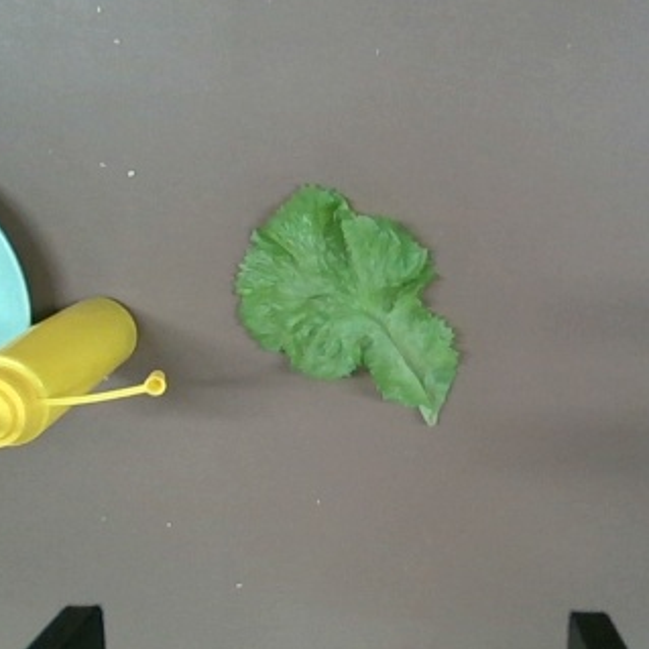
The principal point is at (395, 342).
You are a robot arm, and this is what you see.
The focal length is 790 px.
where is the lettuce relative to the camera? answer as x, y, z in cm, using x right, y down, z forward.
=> (-3.4, -2.6, 49.7)
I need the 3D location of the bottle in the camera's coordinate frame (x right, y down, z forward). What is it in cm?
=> (-17.2, 1.7, 38.4)
